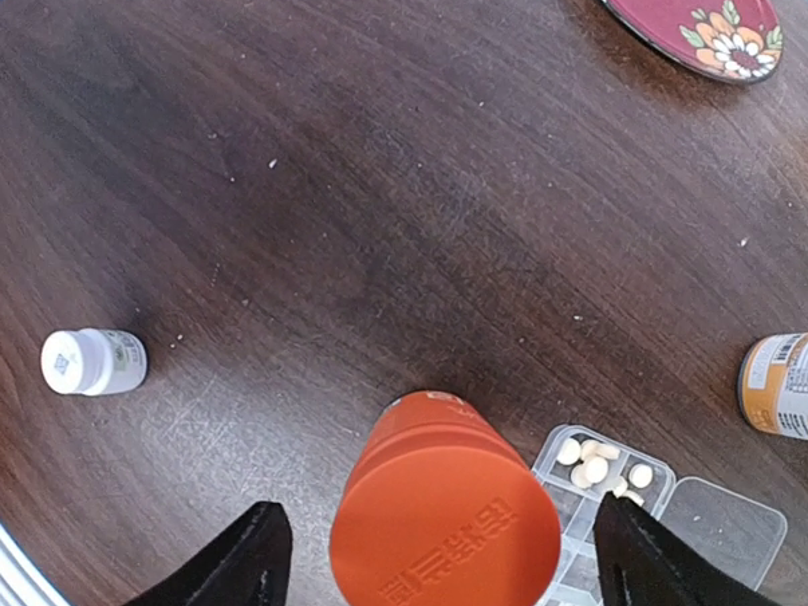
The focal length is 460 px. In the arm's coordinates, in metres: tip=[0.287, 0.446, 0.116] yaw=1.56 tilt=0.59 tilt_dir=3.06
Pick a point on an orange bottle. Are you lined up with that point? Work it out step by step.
Orange bottle: at (445, 523)
Spot straight below the gripper: (442, 528)
Gap right in the image ≈ 0.000 m
Gap up in the image ≈ 0.003 m
Image right, in the arm's axes = (cos(yaw), sin(yaw)) = (cos(1.56), sin(1.56)) = (0.011, 1.000)
Image up, in the arm's axes = (-sin(yaw), cos(yaw)) = (-1.000, 0.011)
Move = gap right * image right + gap up * image up = 0.000 * (0.011, 1.000) + 0.003 * (-1.000, 0.011) = (-0.003, 0.000) m
New position = tip + move = (0.287, 0.446) + (-0.003, 0.000) = (0.284, 0.446) m
Distance to move = sqrt((-0.003)^2 + 0.000^2) = 0.003 m
Lined up (within 0.02 m)? 0.003 < 0.02, so yes
